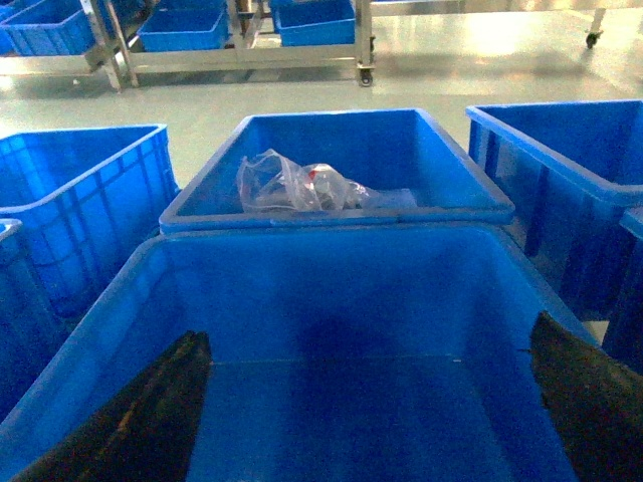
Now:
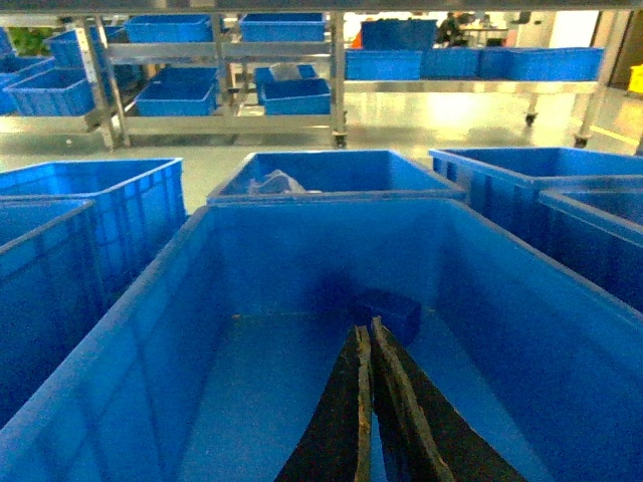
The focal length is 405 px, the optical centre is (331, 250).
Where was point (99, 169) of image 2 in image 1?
[75, 139]
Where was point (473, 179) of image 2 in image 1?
[523, 158]
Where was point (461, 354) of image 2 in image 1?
[492, 449]
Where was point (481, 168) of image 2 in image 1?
[537, 152]
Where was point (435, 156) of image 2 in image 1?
[474, 118]
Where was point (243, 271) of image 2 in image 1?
[212, 316]
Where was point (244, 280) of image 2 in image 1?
[214, 326]
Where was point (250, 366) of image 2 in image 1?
[215, 453]
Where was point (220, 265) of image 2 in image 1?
[179, 313]
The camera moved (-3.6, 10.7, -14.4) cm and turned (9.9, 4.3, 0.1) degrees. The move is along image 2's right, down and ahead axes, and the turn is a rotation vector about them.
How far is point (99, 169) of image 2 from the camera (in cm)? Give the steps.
Same point in image 1: (75, 139)
Lens distortion: small
Corrected for the turn = (75, 139) rotated by (-9.9, -4.3, -0.1) degrees = (39, 208)
Parallax in x = 39 − 99 = -60 px
Pixels from centre = 39 − 331 = -292 px
Depth = (focal length × move right − pixels from centre × move ahead) / parallax = (405 × (-3.6) − (-292) × (-14.4)) / (-60) = (-1458 − 4204.8) / (-60) = -5662.8 / (-60) = 94.4 cm
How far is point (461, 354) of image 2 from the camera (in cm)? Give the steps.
Same point in image 1: (492, 449)
Lens distortion: small
Corrected for the turn = (492, 449) rotated by (-9.9, -4.3, -0.1) degrees = (473, 537)
Parallax in y = 537 − 354 = 183 px
Pixels from centre = 537 − 250 = 287 px
Depth = (focal length × move down − pixels from centre × move ahead) / parallax = (405 × 10.7 − 287 × (-14.4)) / 183 = (4333.5 − (-4132.8)) / 183 = 8466.3 / 183 = 46.3 cm
